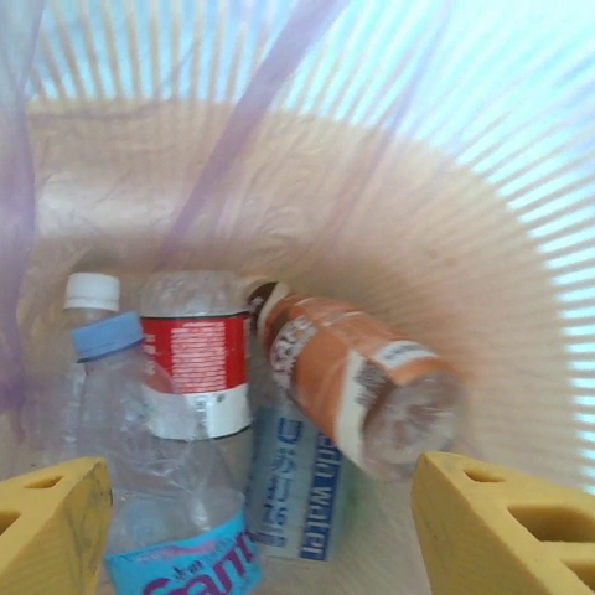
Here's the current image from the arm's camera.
(1) Toward which side of the frame must the brown bottle near [356, 386] be moved to get to the red-labelled bottle near [192, 361]? Say left or right.
Solution: Left
(2) Would a 30 centimetres forward shift leave the gripper's fingertips beyond the red-labelled bottle near [192, 361]?
Solution: Yes
